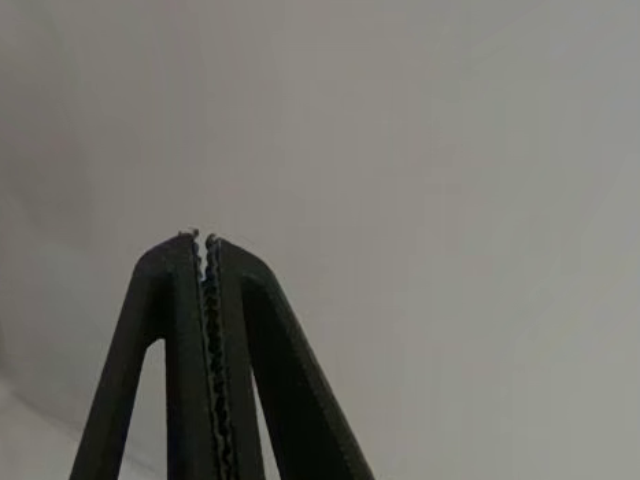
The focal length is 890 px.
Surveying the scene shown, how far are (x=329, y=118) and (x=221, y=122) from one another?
0.07m

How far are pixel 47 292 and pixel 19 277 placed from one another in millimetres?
33

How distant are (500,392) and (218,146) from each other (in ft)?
0.76

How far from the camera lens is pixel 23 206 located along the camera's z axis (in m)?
0.69

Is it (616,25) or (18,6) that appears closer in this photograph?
(616,25)

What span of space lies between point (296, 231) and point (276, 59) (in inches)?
4.91

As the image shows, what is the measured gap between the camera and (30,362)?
35.98 inches

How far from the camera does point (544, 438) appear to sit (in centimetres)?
59.5

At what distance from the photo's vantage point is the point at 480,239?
0.49 m

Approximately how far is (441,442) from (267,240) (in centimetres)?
19.7

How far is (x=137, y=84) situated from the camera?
524mm

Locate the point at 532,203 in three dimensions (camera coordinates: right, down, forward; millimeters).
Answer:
(96, -16, 455)

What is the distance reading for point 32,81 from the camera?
22.48 inches

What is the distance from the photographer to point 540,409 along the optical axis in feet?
1.88

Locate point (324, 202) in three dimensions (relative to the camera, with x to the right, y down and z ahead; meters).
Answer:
(-0.001, -0.021, 0.523)

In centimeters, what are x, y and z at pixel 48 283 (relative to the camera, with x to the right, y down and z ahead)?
(-24.4, 3.8, 77.2)

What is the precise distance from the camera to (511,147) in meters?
0.44

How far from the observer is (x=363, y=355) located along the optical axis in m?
0.61

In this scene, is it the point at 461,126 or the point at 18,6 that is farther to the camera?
the point at 18,6

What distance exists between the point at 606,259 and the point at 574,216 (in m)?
0.03

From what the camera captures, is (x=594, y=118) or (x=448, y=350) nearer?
(x=594, y=118)
